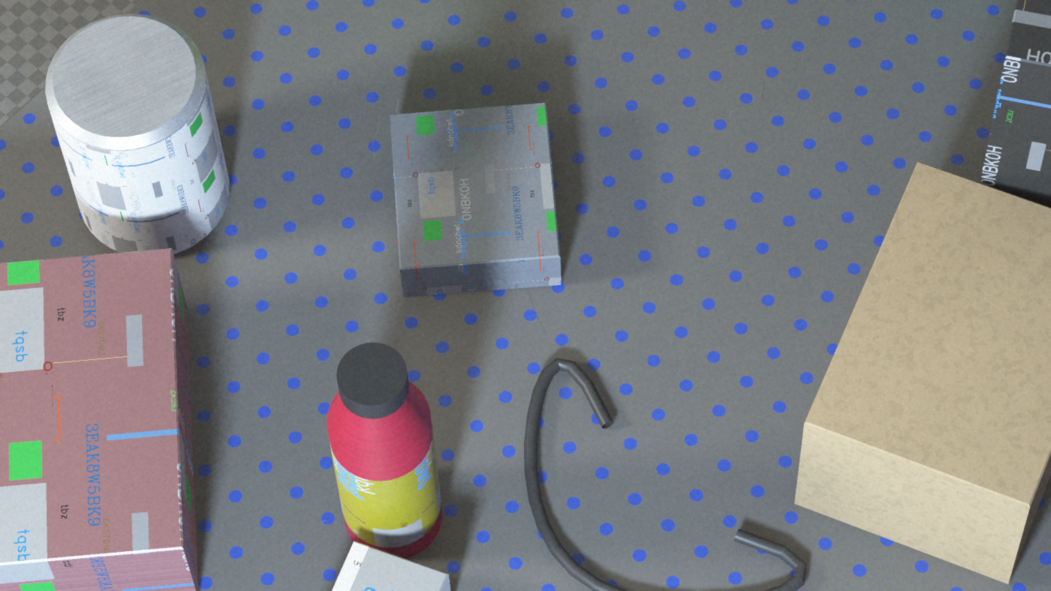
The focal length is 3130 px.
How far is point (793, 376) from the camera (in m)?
1.481
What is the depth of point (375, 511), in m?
1.393
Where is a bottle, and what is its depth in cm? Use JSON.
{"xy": [383, 453], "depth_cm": 134.6}
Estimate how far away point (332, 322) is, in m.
1.501
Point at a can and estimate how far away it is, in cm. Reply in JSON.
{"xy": [139, 133], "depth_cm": 142.5}
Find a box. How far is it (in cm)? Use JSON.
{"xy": [474, 199], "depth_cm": 149.7}
